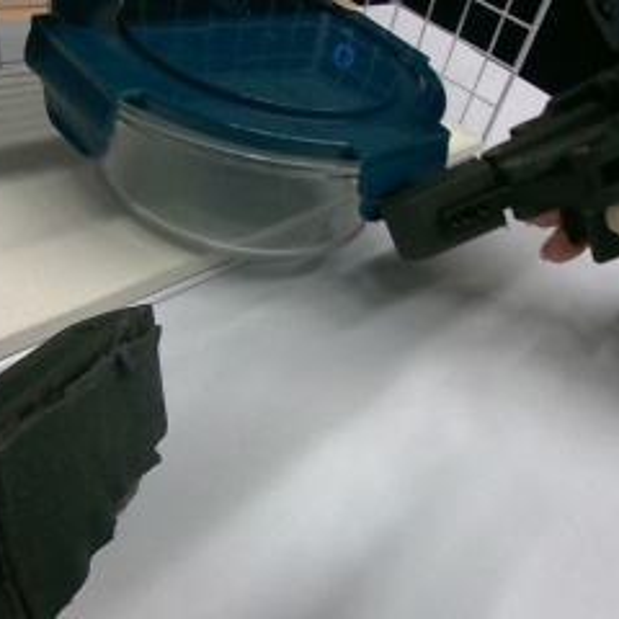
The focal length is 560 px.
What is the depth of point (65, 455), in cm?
5.9
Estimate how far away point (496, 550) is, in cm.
18.8
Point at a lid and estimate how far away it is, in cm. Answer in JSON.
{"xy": [349, 91], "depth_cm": 24.1}
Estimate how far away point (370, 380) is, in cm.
22.4
